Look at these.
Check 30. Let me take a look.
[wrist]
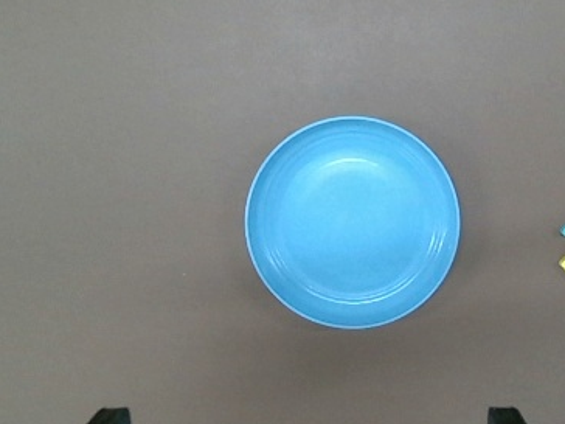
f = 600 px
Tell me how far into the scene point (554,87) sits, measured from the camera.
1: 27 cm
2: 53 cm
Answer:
2
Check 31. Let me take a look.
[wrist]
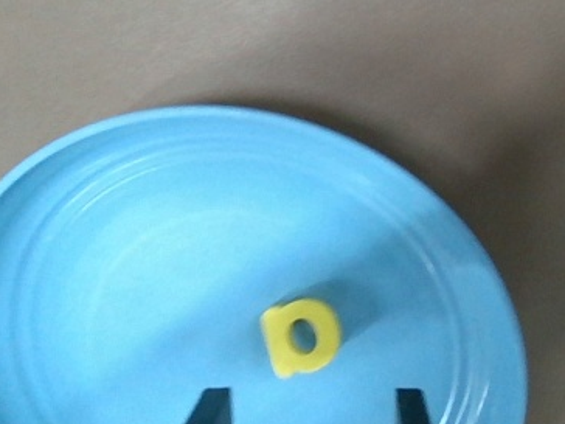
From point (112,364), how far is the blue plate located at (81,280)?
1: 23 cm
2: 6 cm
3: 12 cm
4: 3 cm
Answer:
4
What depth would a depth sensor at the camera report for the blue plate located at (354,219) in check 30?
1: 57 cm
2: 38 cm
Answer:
1
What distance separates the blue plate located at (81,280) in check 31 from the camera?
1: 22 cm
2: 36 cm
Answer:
1
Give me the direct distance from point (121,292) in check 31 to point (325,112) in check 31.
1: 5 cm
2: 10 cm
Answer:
2
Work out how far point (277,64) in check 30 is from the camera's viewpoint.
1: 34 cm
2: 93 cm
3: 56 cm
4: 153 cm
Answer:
3
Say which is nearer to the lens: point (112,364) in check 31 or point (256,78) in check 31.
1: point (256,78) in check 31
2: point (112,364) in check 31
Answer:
1
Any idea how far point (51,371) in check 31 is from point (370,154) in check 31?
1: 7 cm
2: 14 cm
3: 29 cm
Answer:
2
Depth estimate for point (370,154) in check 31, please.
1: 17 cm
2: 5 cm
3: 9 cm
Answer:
1
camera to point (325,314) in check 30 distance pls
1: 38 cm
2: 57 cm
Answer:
2
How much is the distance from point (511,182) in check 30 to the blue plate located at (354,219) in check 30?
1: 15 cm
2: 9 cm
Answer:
1
